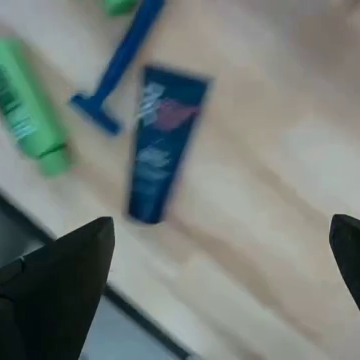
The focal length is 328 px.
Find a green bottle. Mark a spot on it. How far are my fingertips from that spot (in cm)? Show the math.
Where the fingertips would meet: pixel (231, 234), depth ≈ 10.9 cm
Green bottle: pixel (21, 105), depth ≈ 22.5 cm
Ahead = object depth - fingertip depth = 22.5 - 10.9 = 11.6 cm
Right of the fingertips ≈ -13.4 cm
Down from the fingertips ≈ -7.0 cm
Distance = √(ahead² + right² + down²) = √(11.6² + (-13.4)² + (-7.0)²) = 19.1 cm
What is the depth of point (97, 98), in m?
0.216
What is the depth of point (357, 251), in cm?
10.1
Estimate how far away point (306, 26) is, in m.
0.174
